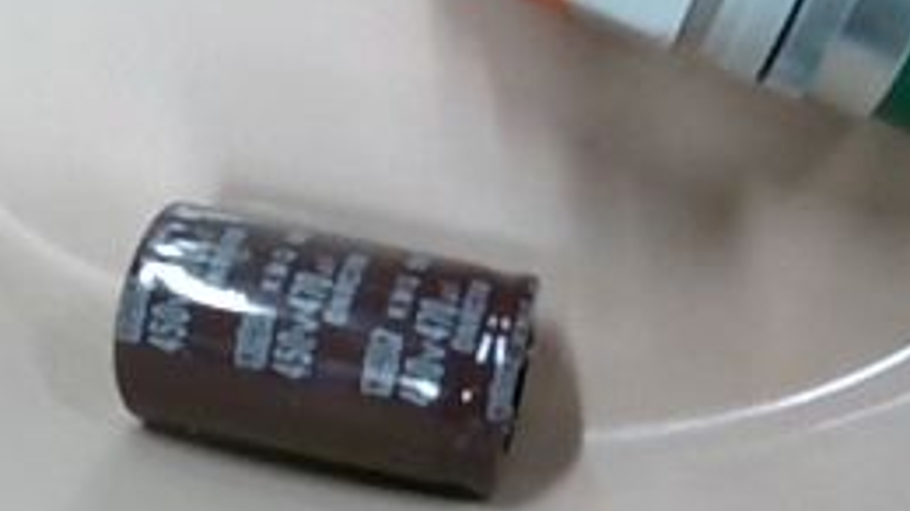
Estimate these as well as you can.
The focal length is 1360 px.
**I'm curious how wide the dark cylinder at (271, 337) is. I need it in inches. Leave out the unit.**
1.2

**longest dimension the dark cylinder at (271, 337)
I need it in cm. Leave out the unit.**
5.7

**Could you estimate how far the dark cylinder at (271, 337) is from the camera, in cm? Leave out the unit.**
18.8

